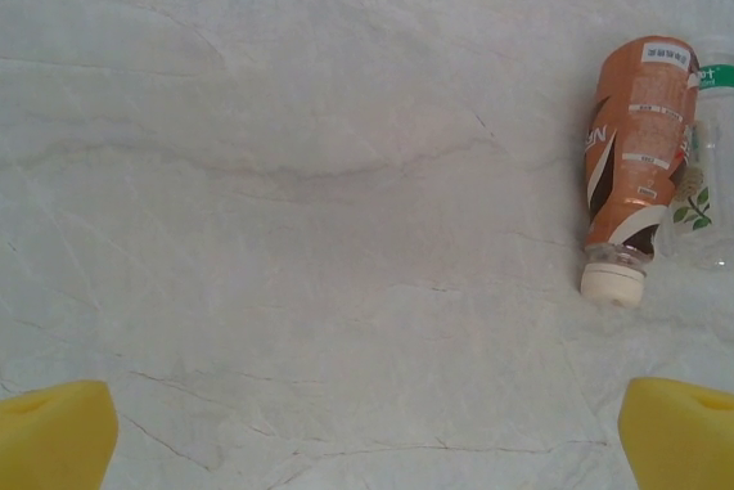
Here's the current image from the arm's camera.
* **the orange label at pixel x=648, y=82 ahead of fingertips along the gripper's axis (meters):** 0.23
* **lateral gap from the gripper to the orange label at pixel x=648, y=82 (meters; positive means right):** 0.17
